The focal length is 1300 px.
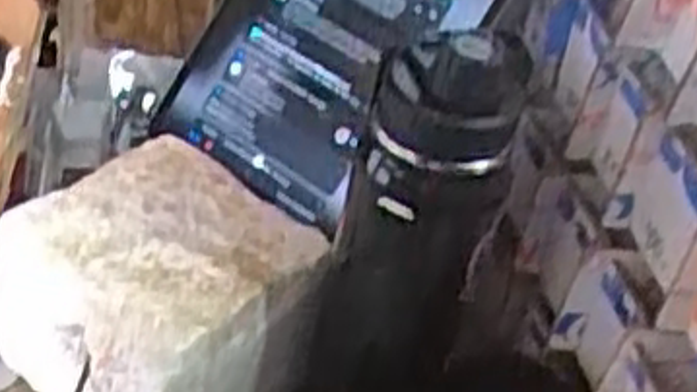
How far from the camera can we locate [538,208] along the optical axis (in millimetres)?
784

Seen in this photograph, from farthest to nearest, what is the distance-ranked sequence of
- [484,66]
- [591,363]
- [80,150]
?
[80,150] → [591,363] → [484,66]

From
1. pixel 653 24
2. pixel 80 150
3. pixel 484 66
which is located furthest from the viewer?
pixel 80 150

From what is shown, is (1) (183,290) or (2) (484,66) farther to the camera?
(1) (183,290)

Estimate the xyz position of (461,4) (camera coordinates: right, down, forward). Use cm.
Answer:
(6.5, -11.2, 77.0)

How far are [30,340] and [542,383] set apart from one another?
30.2 centimetres

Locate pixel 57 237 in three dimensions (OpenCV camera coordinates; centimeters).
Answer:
(-16.1, 2.3, 70.5)

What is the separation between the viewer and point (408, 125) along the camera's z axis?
0.626m

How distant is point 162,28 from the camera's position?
1258 mm

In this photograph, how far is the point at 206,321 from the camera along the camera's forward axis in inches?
27.11

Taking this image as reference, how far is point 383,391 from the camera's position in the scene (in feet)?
2.495

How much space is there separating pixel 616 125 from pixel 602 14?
0.068 metres

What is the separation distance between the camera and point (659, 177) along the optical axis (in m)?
0.673

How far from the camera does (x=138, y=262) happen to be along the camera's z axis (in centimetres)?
71.5

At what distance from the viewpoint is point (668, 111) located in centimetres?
64.8

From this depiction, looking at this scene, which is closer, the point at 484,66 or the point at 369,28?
the point at 484,66

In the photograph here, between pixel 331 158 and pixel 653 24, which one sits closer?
pixel 653 24

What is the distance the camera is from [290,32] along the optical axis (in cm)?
82.0

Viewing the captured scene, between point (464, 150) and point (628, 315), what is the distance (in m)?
0.137

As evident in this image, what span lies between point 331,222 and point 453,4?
146mm

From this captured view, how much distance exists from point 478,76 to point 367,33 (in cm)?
19.7

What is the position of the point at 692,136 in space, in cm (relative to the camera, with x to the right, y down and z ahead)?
(16.8, -2.9, 65.6)

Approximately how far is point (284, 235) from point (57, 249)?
134 mm
